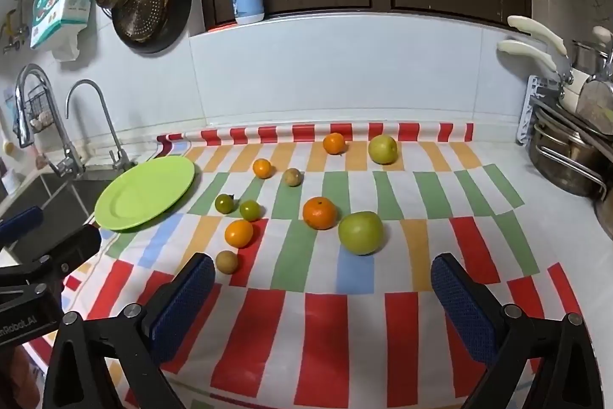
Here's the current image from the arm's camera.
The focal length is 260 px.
Q: Given that the big green fruit @ x=360, y=230 won't move, must the green plate @ x=148, y=189 go left or right to reach it?
Options: right | left
A: right
Q: Compared to the green plate @ x=148, y=189, is the orange @ x=320, y=214 more to the left or to the right in this photo?
Options: right | left
A: right
Q: Which way does the green plate @ x=148, y=189 need to move relative to the camera to reach the big green fruit @ x=360, y=230, farther or closer?
Options: farther | closer
A: closer
Q: Is the orange @ x=320, y=214 too wide for the robot's fingers, which open to 3.4 inches?
Options: Yes | No
A: No
Q: Can you confirm whether the big green fruit @ x=360, y=230 is wider than 1 inch?
Options: No | Yes
A: Yes
